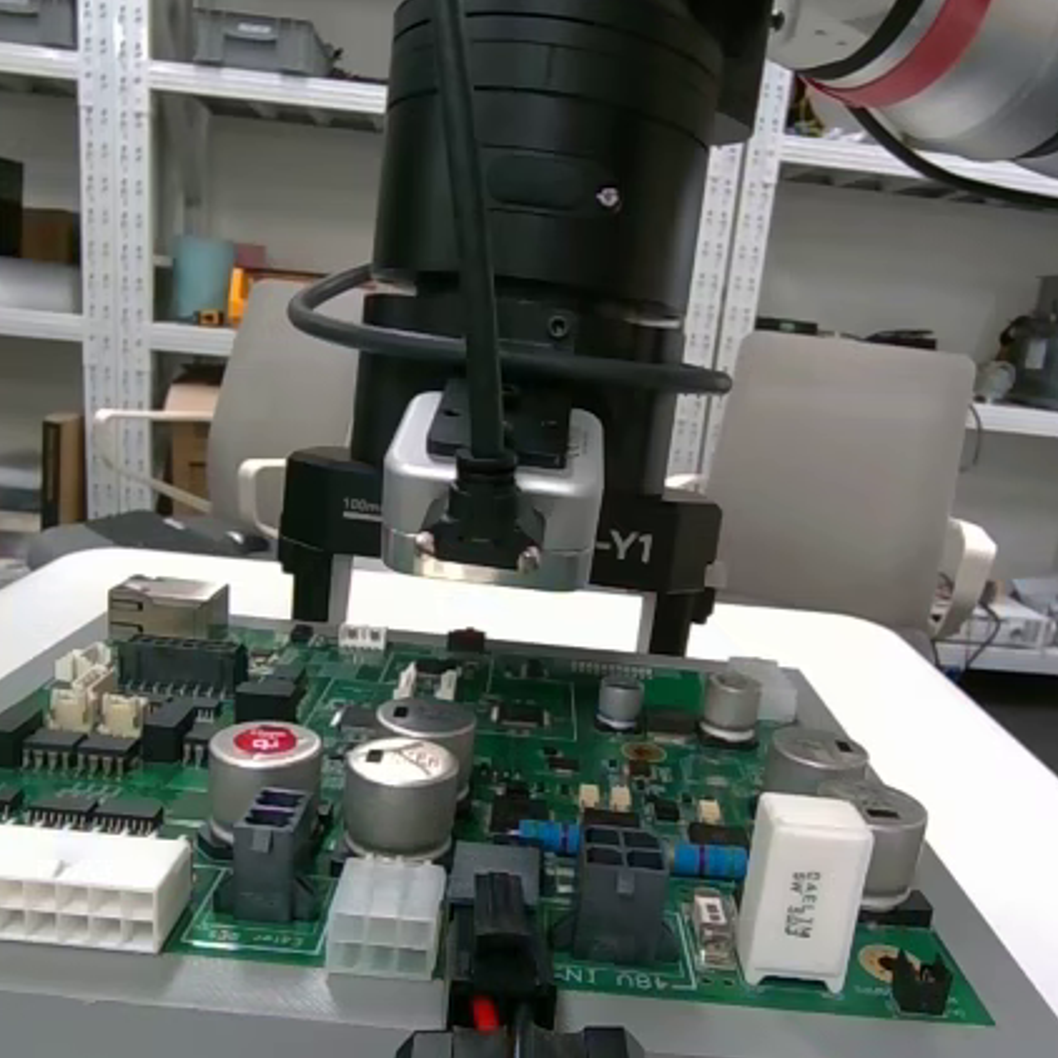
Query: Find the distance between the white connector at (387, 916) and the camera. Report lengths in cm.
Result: 13.2 centimeters.
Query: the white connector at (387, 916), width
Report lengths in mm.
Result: 15 millimeters.
